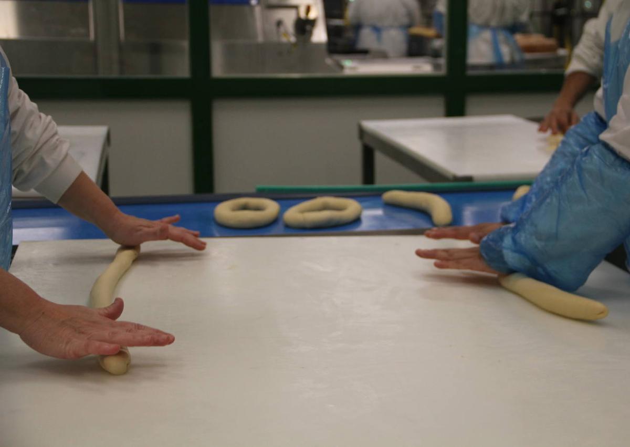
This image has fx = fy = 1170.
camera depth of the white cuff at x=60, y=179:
1794 mm
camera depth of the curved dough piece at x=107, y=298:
1626 mm
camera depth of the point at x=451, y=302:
1664 mm
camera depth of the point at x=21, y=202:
2178 mm
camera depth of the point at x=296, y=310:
1632 mm
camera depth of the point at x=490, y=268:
1749 mm
